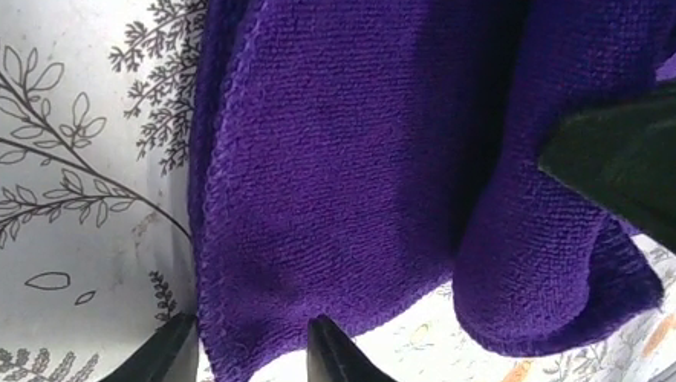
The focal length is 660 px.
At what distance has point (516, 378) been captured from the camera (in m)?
0.323

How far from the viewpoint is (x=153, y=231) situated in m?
0.128

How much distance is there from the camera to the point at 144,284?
132 millimetres

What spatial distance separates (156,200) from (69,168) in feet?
0.067

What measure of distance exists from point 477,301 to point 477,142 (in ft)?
0.131

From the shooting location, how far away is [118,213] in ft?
0.394

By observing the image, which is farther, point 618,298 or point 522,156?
point 618,298

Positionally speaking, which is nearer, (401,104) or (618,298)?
(401,104)

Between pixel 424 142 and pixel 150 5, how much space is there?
0.076m

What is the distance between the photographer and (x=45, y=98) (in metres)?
0.101

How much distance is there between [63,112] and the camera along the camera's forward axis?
0.341 feet

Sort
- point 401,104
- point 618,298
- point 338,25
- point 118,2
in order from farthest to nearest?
point 618,298, point 401,104, point 338,25, point 118,2

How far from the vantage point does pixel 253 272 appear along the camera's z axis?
0.142 metres

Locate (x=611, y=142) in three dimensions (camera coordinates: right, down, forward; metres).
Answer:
(0.049, -0.008, 0.127)

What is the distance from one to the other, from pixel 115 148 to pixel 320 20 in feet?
0.144

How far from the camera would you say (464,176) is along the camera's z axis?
0.177 m

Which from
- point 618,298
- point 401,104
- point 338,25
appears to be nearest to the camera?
point 338,25

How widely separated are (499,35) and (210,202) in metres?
0.079

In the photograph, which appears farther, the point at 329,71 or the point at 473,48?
the point at 473,48

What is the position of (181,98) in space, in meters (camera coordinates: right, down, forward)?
(-0.029, -0.017, 0.119)

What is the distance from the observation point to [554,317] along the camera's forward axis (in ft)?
0.532

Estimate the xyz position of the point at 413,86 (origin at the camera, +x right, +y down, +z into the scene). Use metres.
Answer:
(0.016, -0.023, 0.149)

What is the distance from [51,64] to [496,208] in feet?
0.322
